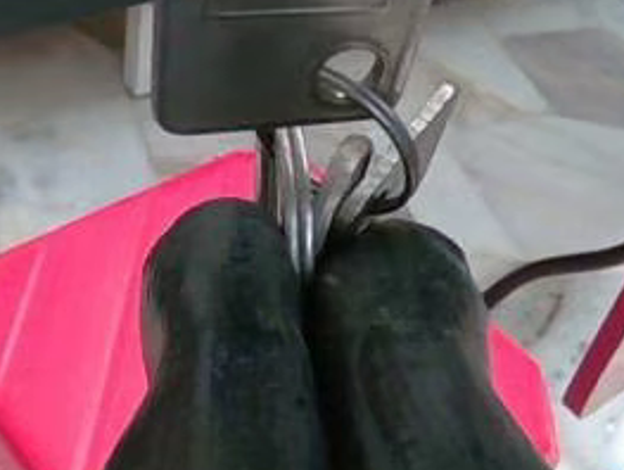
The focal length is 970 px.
### What distance separates the keys at (x=302, y=20) from the camera?
It's roughly 11.2cm from the lens.

### Quick sanity check: point (x=613, y=316) more than 140cm out from the camera? Write 1 for yes and 0 for no.
0

### Need depth of point (x=314, y=274) from the camera.
Somewhere near 9.2cm.

### For the log: distance between the keys at (x=302, y=20) and point (x=22, y=269)?
roughly 45.2cm

### Find which of point (x=24, y=202) and point (x=323, y=276) lies farther from the camera.
That would be point (x=24, y=202).

### I want the one farther from the camera, point (x=22, y=269) or point (x=183, y=233).
I'd go with point (x=22, y=269).

### How far away from the viewer does point (x=72, y=160) sit?
Point (x=72, y=160) sits about 124.0cm away.

### Measure point (x=314, y=274) to point (x=613, y=316), straight line.
About 68.9cm, straight-line.

